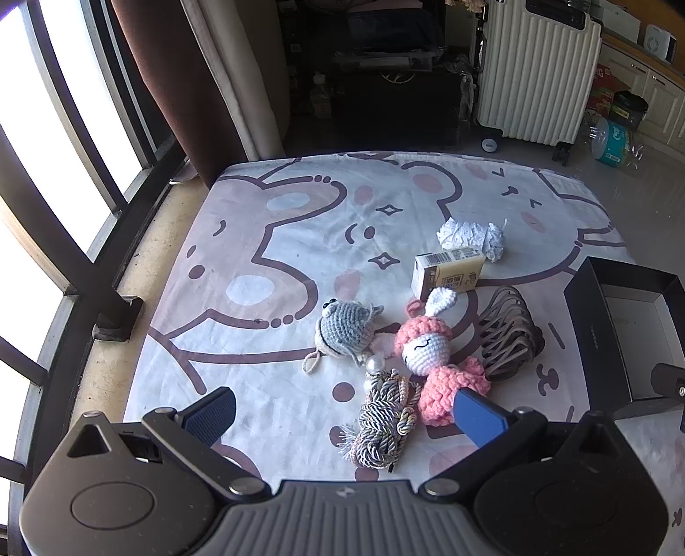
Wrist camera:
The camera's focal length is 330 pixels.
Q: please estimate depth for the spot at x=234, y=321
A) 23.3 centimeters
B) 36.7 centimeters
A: B
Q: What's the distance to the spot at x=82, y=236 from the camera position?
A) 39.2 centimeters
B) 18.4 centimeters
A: A
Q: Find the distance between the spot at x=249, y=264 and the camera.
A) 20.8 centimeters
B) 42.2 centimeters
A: B
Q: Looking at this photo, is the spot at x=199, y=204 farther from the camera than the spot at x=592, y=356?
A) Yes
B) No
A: A
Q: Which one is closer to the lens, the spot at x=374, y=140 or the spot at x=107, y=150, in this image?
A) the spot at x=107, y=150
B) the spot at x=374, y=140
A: A
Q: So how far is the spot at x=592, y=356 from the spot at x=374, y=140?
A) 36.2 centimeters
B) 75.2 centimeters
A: B
